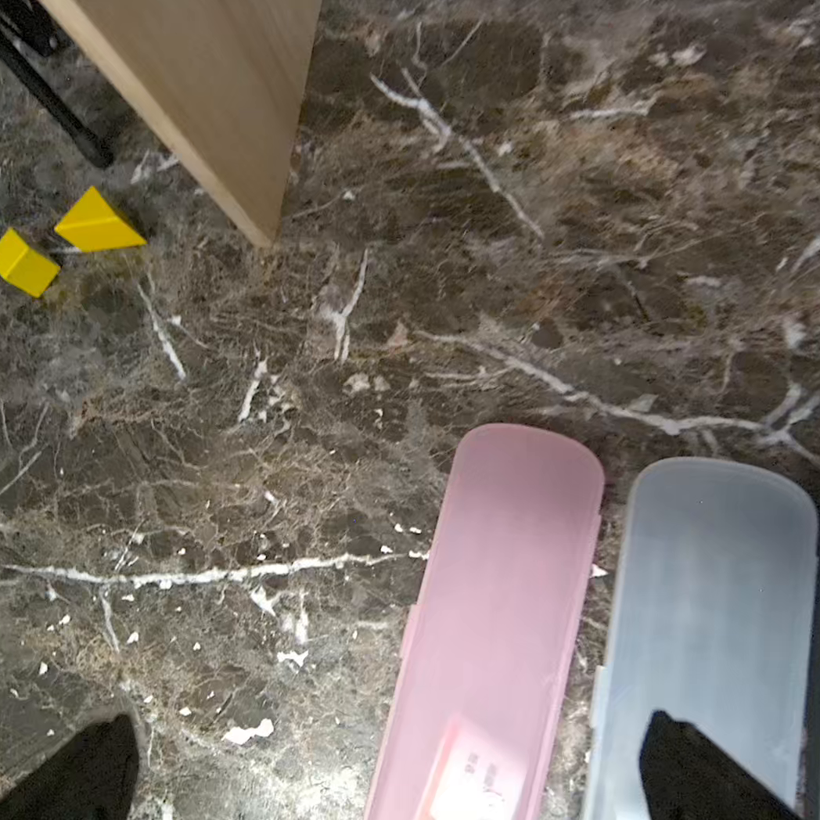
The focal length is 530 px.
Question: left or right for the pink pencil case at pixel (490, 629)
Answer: Right, as far as I can tell.

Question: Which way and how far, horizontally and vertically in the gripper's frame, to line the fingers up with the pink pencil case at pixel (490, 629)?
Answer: Go 0.050 m to the right and 0.097 m down.

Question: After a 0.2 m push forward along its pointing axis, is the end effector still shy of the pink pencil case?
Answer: no

